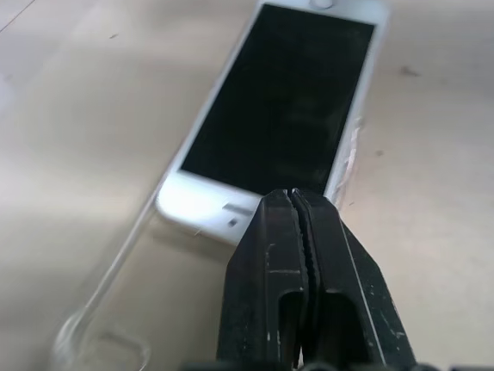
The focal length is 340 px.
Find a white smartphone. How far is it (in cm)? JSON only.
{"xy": [313, 92], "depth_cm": 12.7}
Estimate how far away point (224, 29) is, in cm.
15.5
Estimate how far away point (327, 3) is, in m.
0.151
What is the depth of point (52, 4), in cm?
17.3
